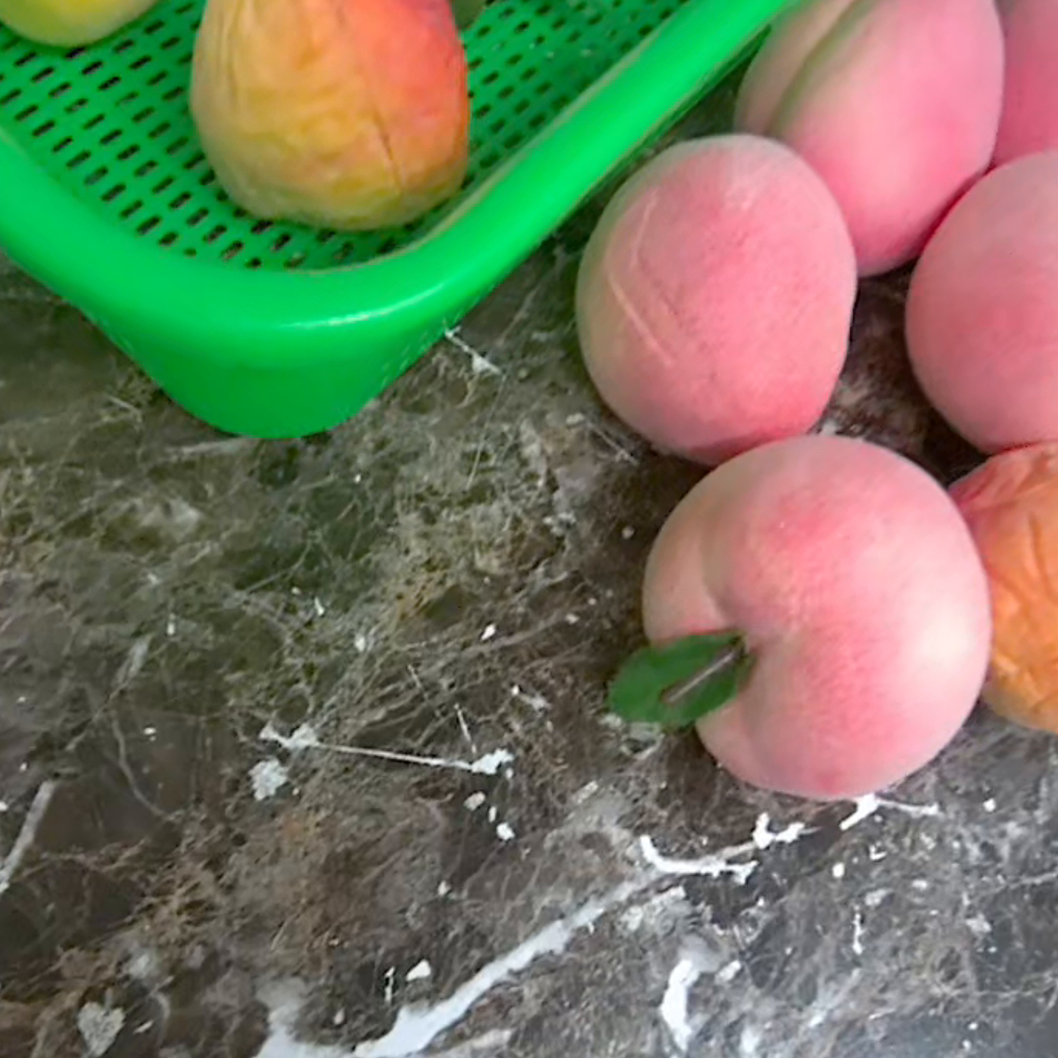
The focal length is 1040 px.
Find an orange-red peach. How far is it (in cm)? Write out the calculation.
Pixel: (332, 77)
Edges: (193, 59), (464, 59)
Apparent size = 464 - 193 = 271 px
Actual size ≈ 6.7 cm
Distance from the camera = focal length × actual size / apparent size = 1040 × 6.7 / 271 = 25.7 cm
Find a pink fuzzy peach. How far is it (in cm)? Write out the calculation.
Pixel: (713, 289)
Edges: (582, 345), (852, 248)
Apparent size = √((852 - 582)² + (345 - 248)²) = 287 px
Actual size ≈ 7.2 cm
Distance from the camera = focal length × actual size / apparent size = 1040 × 7.2 / 287 = 26.1 cm
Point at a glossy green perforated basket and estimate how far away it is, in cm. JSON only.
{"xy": [270, 321], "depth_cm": 18.2}
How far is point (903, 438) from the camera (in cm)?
33.5
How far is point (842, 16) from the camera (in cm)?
28.8
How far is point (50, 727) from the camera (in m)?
0.25
